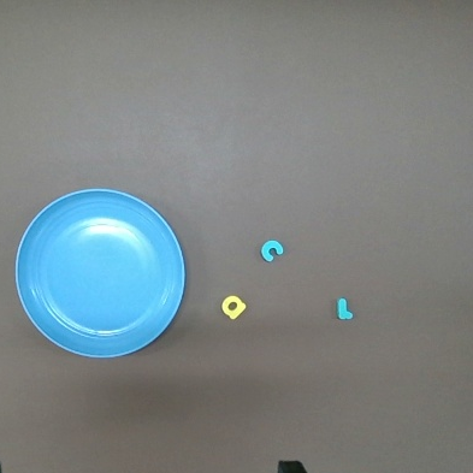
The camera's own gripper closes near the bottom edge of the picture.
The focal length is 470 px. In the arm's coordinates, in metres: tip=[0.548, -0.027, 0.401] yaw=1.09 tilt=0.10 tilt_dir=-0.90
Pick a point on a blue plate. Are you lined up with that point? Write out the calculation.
Blue plate: pixel (99, 267)
Where the gripper would land: (175, 288)
Error right in the image ≈ -0.091 m
Error up in the image ≈ 0.025 m
Image right, in the arm's axes = (cos(yaw), sin(yaw)) = (cos(1.09), sin(1.09)) = (0.462, 0.887)
Image up, in the arm's axes = (-sin(yaw), cos(yaw)) = (-0.887, 0.462)
Move = error right × image right + error up × image up = -0.091 × (0.462, 0.887) + 0.025 × (-0.887, 0.462) = (-0.064, -0.069) m
Target = tip + move = (0.548, -0.027) + (-0.064, -0.069) = (0.484, -0.096) m
Distance to move = √((-0.064)² + (-0.069)²) = 0.094 m
Lined up (within 0.02 m)? 0.094 ≥ 0.02, so no
